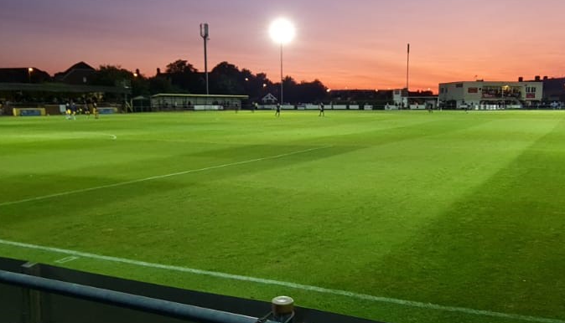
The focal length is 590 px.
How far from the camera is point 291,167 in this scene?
17.3 m

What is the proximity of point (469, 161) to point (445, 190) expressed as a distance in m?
6.67

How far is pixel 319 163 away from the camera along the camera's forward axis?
18498mm

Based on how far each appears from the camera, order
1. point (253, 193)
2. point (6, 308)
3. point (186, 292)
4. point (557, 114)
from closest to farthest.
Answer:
1. point (186, 292)
2. point (6, 308)
3. point (253, 193)
4. point (557, 114)

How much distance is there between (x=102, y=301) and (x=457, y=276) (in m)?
5.41

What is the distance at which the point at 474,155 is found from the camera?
21.6 meters

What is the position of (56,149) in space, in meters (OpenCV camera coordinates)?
(-9.34, -0.52, 23.27)

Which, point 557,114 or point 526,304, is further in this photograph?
point 557,114

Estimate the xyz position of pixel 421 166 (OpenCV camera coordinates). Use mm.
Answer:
(3937, 155, 17970)

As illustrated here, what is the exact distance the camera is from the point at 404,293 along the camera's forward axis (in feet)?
20.9

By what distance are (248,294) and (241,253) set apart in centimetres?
162

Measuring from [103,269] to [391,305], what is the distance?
10.9 ft

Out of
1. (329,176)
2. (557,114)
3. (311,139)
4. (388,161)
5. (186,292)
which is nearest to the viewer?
(186,292)

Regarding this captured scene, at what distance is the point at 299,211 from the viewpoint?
1066 cm

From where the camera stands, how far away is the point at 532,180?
49.8 ft

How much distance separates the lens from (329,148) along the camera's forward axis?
24051 mm

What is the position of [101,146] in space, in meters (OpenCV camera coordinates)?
(-8.00, -0.70, 25.21)

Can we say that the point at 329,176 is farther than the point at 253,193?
Yes

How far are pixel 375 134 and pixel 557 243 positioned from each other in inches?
970

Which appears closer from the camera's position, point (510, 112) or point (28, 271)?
point (28, 271)

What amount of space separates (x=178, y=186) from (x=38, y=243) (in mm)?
5700

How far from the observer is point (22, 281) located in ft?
8.40

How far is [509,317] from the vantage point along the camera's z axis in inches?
228
